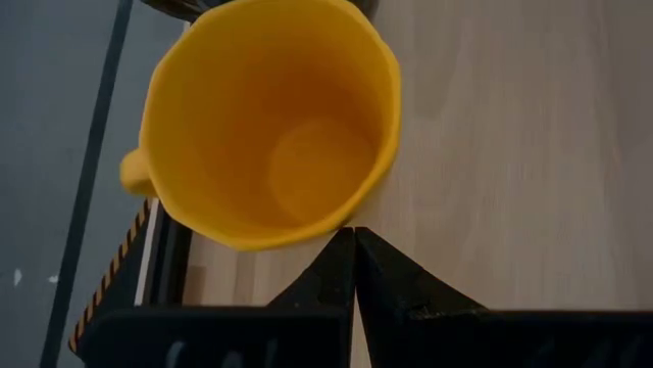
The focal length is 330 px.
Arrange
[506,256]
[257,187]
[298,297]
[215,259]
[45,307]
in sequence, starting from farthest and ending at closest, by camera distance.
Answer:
[45,307]
[215,259]
[506,256]
[257,187]
[298,297]

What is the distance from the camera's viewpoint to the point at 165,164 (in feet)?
0.30

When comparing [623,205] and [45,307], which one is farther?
[45,307]

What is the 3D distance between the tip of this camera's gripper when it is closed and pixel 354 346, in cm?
7.1

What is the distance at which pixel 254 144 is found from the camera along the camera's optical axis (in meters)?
0.13

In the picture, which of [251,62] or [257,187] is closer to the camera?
[251,62]

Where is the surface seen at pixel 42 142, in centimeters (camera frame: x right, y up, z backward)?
(-116.2, 18.1, -132.6)

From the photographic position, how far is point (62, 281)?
1.21 meters

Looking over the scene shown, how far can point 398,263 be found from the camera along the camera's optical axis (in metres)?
0.08

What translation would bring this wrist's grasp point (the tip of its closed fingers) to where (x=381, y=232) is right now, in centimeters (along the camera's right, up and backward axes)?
(1.5, -0.3, -5.1)

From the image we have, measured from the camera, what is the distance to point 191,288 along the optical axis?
21.9 cm

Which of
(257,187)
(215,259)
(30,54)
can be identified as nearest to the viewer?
(257,187)

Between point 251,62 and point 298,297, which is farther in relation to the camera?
point 251,62

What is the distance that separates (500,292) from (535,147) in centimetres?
7.0

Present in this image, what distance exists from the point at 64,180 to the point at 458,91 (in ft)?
5.12

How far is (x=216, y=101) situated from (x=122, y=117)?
55.97 inches

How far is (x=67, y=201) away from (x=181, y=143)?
1.51 meters

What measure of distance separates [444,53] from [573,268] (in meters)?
0.12

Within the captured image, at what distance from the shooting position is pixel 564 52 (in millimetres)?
162

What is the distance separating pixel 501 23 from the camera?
169 millimetres

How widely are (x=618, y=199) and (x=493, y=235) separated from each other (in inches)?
2.24

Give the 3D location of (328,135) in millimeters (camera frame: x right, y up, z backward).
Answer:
(0, 21, -136)

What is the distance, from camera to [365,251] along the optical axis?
85 millimetres

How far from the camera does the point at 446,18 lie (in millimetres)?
175

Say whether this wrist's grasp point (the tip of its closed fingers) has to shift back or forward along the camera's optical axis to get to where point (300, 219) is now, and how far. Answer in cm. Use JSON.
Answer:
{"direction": "forward", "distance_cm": 2.3}

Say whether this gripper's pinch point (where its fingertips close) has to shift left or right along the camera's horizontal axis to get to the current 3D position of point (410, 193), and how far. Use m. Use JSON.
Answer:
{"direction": "right", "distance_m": 0.030}

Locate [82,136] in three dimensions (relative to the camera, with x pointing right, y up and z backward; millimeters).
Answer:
(-979, 201, -1298)
